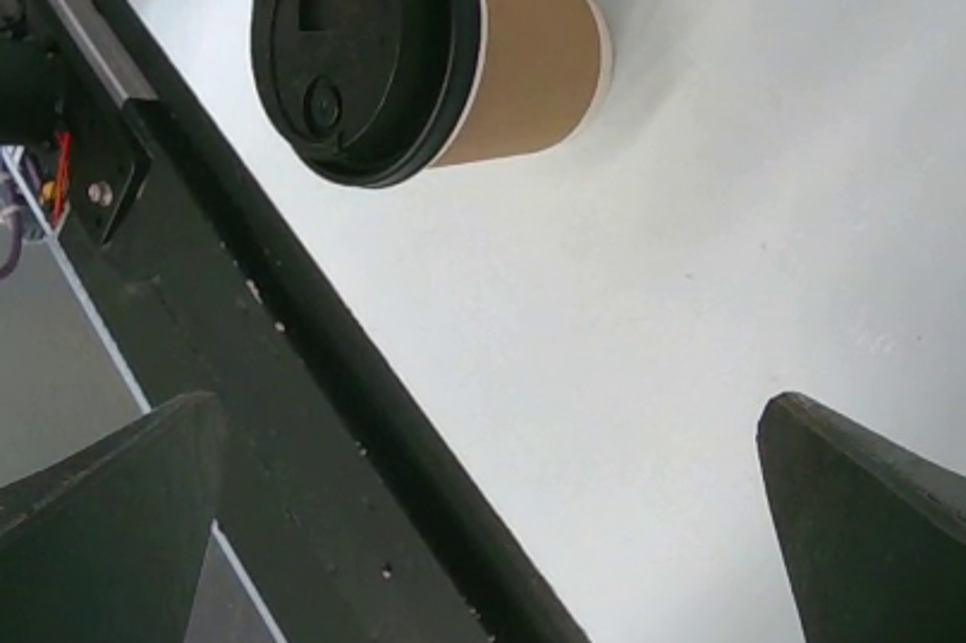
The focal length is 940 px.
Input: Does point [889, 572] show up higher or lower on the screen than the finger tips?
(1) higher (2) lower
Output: 2
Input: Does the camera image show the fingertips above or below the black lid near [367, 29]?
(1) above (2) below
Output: 2
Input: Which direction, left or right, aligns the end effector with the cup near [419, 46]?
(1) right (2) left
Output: 2
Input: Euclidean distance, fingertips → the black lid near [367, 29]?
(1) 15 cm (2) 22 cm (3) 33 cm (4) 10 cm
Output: 1
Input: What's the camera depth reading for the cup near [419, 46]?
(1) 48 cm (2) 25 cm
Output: 2
